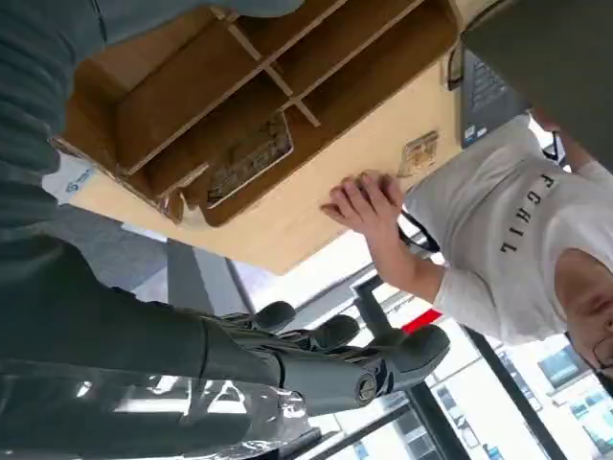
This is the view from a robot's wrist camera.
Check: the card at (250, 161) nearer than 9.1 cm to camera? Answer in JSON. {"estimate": false}
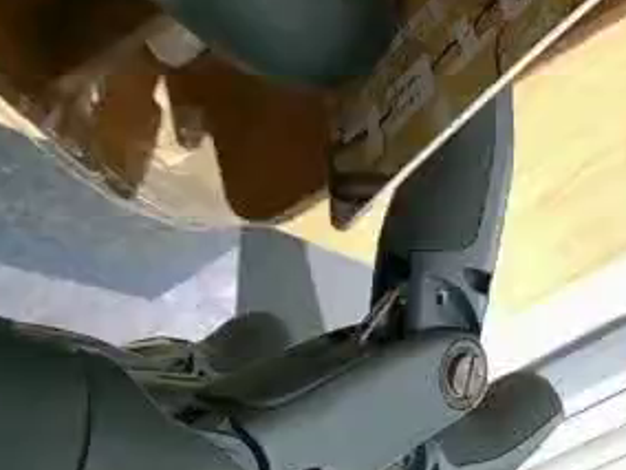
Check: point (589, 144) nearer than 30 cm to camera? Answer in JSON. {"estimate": false}
